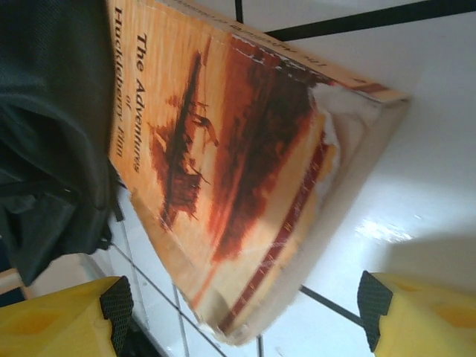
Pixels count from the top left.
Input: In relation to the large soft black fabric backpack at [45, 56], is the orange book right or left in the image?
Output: Right
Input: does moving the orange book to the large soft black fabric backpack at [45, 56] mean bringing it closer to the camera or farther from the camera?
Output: Farther
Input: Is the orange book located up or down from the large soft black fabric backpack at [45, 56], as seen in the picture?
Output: Down
